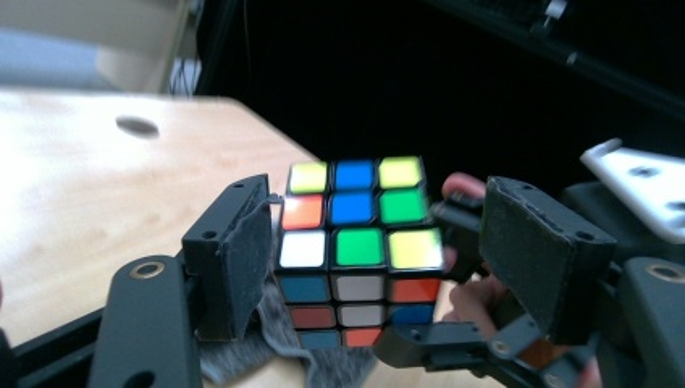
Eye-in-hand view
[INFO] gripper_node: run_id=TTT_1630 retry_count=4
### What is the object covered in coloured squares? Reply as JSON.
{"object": "puzzle cube"}

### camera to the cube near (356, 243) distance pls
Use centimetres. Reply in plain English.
From where the picture was taken, the cube near (356, 243) is about 13.7 cm away.

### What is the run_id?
The run_id is TTT_1630.

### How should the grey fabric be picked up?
Pinch a fold and lift.

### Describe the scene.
A scrambled puzzle cube sits between two dark gripper jaws, with part of a hand visible behind it on the right. Below it is a grey cloth, and a light wooden table with a round hole stretches away to the left. The background on the right is mostly black.

